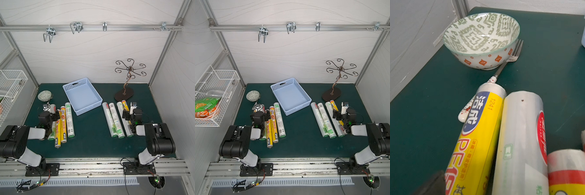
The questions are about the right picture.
Q: Is pixel 454,39 located more distant from the camera compared to pixel 459,1?
A) No
B) Yes
A: A)
Q: Tell me how much more distant pixel 435,54 is than pixel 479,162.
A) 3.1 in
B) 4.7 in
C) 2.1 in
D) 7.1 in
A: D)
Q: So how much further back is the bowl at 481,36 than pixel 406,172, then?
A) 3.2 in
B) 4.7 in
A: B)
Q: From where this photo was taken, how far away is the yellow roll at 475,151?
A) 11.3 in
B) 5.7 in
A: B)
Q: Checking: how far is pixel 417,160 from my camera right now?
A) 7.5 in
B) 2.1 in
C) 1.1 in
D) 4.0 in
A: A)
